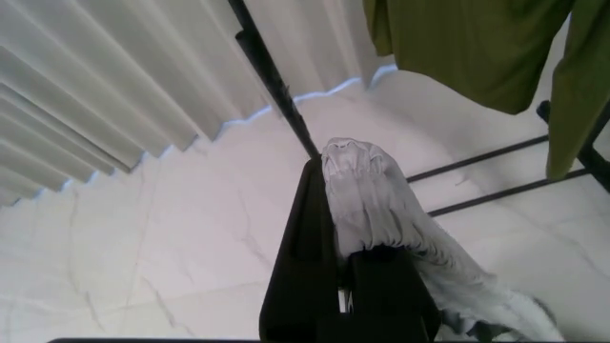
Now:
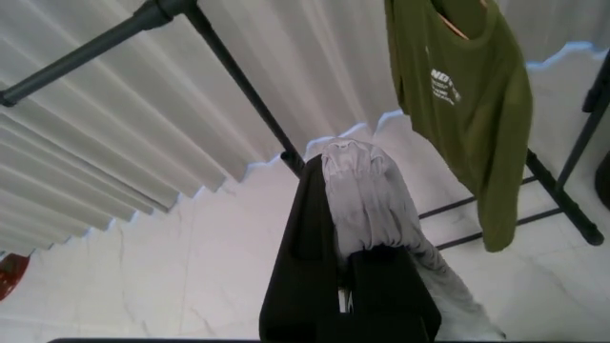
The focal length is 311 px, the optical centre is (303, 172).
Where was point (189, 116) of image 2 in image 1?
[152, 51]
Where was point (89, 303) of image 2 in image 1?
[29, 271]
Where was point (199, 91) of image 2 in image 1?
[164, 17]
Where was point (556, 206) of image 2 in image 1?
[580, 166]
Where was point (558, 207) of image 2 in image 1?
[583, 167]
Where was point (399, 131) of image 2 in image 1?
[396, 88]
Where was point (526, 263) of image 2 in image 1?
[543, 231]
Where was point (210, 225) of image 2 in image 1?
[175, 187]
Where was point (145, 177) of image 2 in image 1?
[102, 128]
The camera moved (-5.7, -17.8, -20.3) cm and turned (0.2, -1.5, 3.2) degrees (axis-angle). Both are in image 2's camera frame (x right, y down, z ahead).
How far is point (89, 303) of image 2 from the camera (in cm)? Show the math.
Same point in image 1: (29, 271)
Lens distortion: small
Corrected for the turn = (29, 271) rotated by (-0.2, 1.5, -3.2) degrees = (49, 285)
Disparity in x = 49 - 89 = -40 px
Pixels from centre = 49 - 303 = -254 px
Depth = (focal length * move right - pixels from centre * move ahead) / disparity = (311 * (-5.7) - (-254) * (-20.3)) / (-40) = (-1772.7 - 5156.2) / (-40) = -6928.9 / (-40) = 173.2 cm
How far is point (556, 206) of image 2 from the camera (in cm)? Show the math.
Same point in image 1: (580, 166)
Lens distortion: small
Corrected for the turn = (580, 166) rotated by (-0.2, 1.5, -3.2) degrees = (594, 151)
Disparity in y = 151 - 206 = -55 px
Pixels from centre = 151 - 172 = -21 px
Depth = (focal length * move down - pixels from centre * move ahead) / disparity = (311 * (-17.8) - (-21) * (-20.3)) / (-55) = (-5535.8 - 426.3) / (-55) = -5962.1 / (-55) = 108.4 cm
